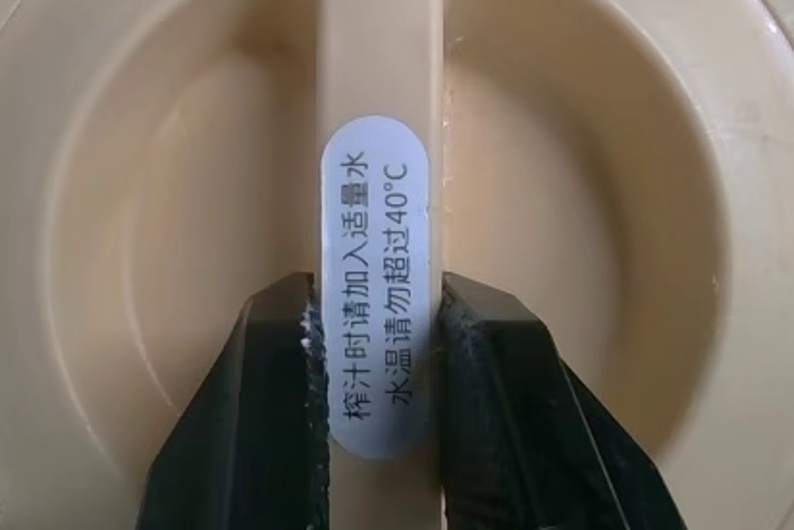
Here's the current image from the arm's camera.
[INFO] the small white label at (374, 164)–the pale orange round lid at (667, 145) distance: 4 cm
[INFO] the small white label depth: 9 cm
[INFO] the small white label overall length: 4 cm
[INFO] the pale orange round lid camera distance: 10 cm
